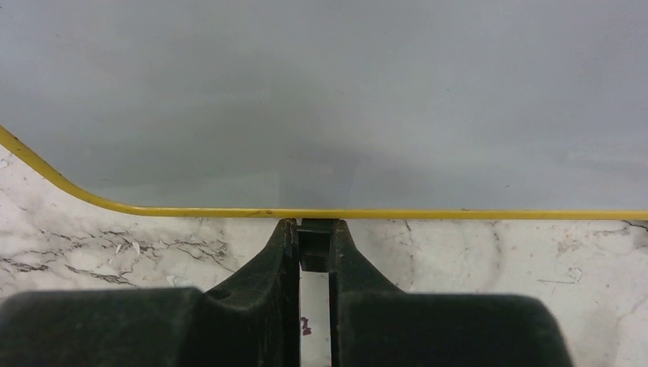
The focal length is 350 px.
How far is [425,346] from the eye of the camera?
0.030m

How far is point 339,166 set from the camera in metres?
0.167

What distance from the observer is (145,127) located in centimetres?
17.2

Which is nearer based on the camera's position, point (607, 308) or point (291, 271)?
point (291, 271)

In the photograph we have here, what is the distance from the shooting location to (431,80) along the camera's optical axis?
160 millimetres

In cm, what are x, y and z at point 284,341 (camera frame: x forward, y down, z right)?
(7.2, 3.3, -0.8)

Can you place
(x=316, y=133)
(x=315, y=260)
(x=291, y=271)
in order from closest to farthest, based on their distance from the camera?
(x=291, y=271), (x=315, y=260), (x=316, y=133)

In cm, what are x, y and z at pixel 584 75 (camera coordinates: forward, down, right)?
(15.4, -5.0, 11.9)

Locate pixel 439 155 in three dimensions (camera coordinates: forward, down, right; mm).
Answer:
(163, -13, 55)

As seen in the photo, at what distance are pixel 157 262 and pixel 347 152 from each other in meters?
0.110

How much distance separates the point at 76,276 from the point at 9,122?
8.5 cm

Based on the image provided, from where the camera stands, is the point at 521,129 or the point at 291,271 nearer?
the point at 291,271

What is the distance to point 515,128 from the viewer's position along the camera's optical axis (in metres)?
0.158

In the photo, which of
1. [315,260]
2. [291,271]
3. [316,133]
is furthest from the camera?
[316,133]

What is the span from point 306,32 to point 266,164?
65 millimetres

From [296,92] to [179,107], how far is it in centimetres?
5.9

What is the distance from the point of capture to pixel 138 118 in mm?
172

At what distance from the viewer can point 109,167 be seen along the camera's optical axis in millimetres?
174

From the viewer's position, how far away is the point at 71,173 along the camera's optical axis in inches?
6.88

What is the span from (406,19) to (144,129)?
0.138m

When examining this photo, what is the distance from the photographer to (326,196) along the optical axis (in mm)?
168

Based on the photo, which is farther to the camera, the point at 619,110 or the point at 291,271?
the point at 619,110

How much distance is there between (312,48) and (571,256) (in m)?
0.157
